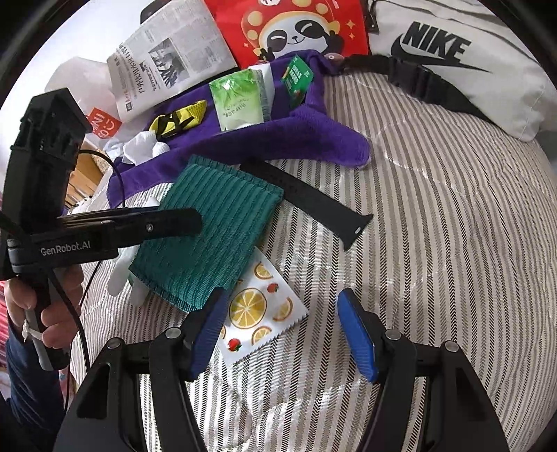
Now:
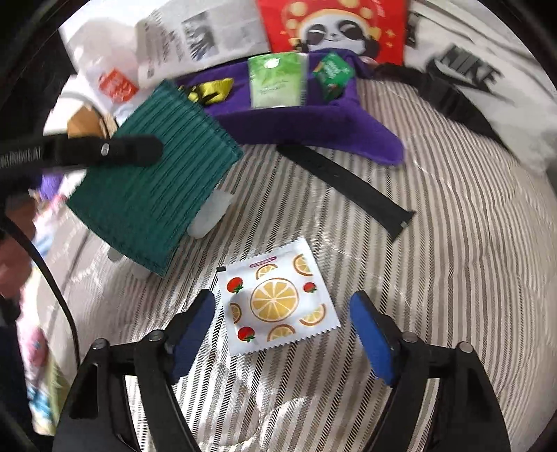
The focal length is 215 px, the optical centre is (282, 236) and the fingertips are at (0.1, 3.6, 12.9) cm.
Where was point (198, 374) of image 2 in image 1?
[198, 385]
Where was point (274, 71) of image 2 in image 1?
[232, 92]
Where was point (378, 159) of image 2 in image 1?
[344, 162]
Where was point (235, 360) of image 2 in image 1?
[226, 370]
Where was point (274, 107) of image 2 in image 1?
[239, 128]
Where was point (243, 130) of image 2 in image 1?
[214, 154]
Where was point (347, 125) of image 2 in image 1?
[308, 134]
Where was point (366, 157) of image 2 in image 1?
[332, 162]
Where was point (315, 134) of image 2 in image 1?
[279, 148]
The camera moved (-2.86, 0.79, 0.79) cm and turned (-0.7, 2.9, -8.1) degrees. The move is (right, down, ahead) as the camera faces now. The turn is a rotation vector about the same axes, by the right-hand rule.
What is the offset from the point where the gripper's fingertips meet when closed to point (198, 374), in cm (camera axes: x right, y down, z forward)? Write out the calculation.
Same point in image 1: (198, 385)
Lens distortion: too large to triangulate
Estimated depth ≈ 11.2 cm
Right of the camera ≈ -5.5 cm
Down from the camera ≈ 9.2 cm
From the fingertips = (right, down, depth) − fingertips = (-5.5, 9.2, 11.2) − (0.1, 3.6, 12.9) = (-5.6, 5.6, -1.7) cm
Between the fingers? no
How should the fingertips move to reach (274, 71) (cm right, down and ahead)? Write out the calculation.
Same point in image 1: (232, 92)
Lens distortion: too large to triangulate
Estimated depth ≈ 15.8 cm
Right of the camera ≈ -0.7 cm
Down from the camera ≈ -15.6 cm
From the fingertips = (right, down, depth) − fingertips = (-0.7, -15.6, 15.8) − (0.1, 3.6, 12.9) = (-0.8, -19.2, 2.9) cm
Between the fingers? no
